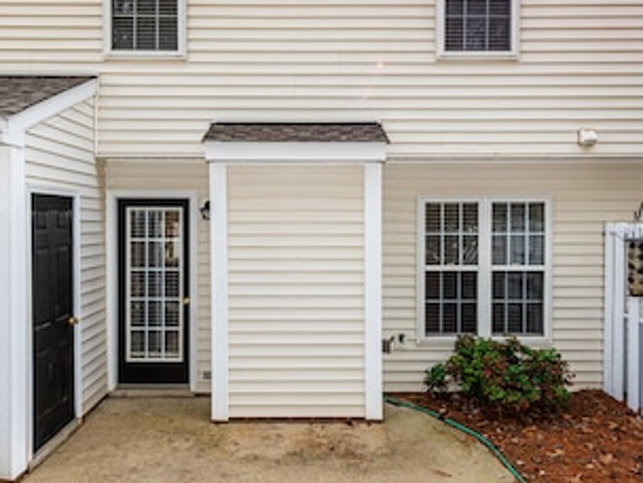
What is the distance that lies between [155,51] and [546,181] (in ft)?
15.5

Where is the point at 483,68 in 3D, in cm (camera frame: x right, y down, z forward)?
(175, -189, 710)

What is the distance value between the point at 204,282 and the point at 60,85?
2644 millimetres

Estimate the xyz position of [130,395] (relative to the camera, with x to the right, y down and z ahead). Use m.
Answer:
(-2.20, 1.74, 7.38)

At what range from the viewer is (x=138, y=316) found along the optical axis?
294 inches

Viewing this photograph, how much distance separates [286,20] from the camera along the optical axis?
7.01 metres

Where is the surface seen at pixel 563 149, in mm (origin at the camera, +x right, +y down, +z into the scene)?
(2632, -1013, 7169)

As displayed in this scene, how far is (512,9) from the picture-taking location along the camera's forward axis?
23.3 ft

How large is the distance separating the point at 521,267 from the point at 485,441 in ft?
8.03

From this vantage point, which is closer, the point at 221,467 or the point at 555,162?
the point at 221,467

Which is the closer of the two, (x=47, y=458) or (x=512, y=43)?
(x=47, y=458)

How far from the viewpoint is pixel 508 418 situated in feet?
22.0

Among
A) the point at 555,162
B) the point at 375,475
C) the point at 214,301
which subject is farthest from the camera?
the point at 555,162

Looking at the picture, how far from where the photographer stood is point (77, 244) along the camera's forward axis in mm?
6366

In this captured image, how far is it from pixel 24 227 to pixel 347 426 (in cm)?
349

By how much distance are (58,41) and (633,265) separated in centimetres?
613

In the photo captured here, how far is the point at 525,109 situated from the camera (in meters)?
7.14

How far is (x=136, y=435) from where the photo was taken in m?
6.09

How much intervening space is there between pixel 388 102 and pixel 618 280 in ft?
10.5

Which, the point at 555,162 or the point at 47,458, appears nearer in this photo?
the point at 47,458

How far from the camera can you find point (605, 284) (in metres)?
7.61

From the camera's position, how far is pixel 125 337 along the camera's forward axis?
746 cm

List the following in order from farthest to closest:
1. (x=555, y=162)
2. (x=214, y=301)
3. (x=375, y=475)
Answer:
(x=555, y=162) > (x=214, y=301) > (x=375, y=475)
